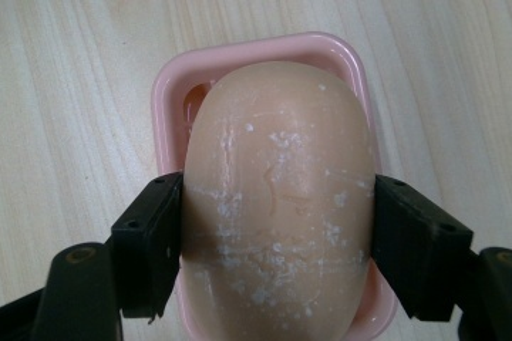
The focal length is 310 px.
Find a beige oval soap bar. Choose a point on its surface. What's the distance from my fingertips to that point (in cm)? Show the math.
Where the fingertips would meet: at (268, 188), depth ≈ 11.2 cm
Beige oval soap bar: at (279, 171), depth ≈ 7.2 cm
Forward = object depth - fingertip depth = 7.2 - 11.2 = -4.0 cm
Right of the fingertips ≈ -0.1 cm
Down from the fingertips ≈ -0.6 cm
Total distance = √(forward² + right² + down²) = √((-4.0)² + (-0.1)² + (-0.6)²) = 4.0 cm
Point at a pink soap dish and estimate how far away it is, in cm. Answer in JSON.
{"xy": [188, 76], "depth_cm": 12.3}
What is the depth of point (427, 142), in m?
0.149
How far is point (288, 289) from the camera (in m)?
0.072
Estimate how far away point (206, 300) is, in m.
0.079
